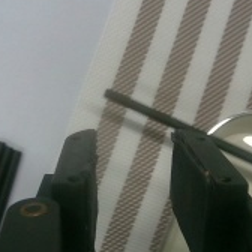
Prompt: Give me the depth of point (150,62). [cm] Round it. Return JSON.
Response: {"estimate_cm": 17}

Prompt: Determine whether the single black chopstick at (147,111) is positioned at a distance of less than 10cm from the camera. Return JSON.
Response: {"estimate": false}

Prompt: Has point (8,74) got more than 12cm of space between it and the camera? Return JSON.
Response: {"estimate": true}

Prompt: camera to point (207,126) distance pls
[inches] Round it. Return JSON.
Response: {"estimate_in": 7}

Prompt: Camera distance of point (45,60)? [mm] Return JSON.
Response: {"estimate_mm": 170}

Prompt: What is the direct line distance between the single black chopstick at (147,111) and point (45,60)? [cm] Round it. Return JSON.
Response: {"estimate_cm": 6}

